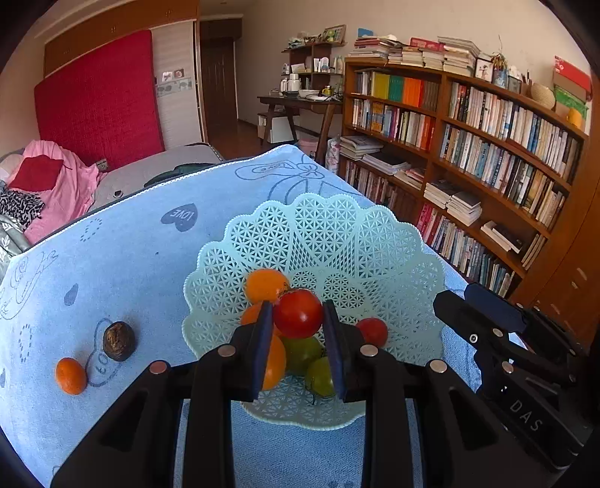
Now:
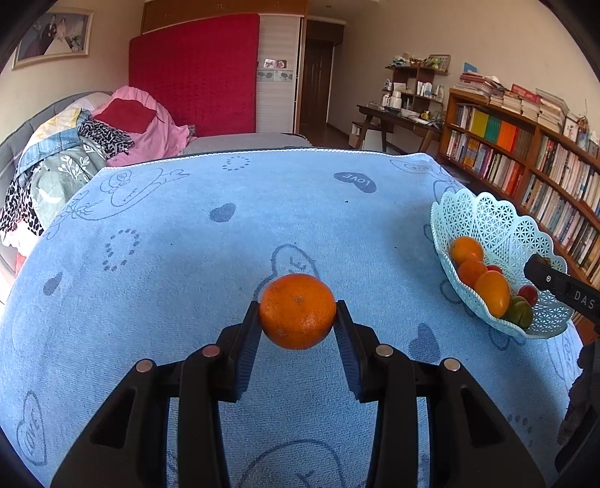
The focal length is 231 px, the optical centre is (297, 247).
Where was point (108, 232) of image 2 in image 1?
[18, 329]
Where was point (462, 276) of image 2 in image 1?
hidden
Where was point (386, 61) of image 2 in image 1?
[283, 45]
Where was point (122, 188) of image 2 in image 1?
[21, 282]
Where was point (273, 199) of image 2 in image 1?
[102, 269]
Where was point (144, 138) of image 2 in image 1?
[54, 194]
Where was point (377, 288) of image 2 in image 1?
[160, 352]
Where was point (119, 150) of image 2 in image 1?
[32, 217]
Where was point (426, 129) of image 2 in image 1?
[325, 105]
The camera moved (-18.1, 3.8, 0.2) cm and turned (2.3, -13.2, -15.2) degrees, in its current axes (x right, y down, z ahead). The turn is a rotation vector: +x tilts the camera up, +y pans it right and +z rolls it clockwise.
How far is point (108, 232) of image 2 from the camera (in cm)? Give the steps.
Match in image 1: (18, 329)
Lens distortion: too large to triangulate
Estimated depth ≈ 21.4 cm
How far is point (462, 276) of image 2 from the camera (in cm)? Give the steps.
Match in image 1: hidden, so can't triangulate
Estimated depth ≈ 18.1 cm
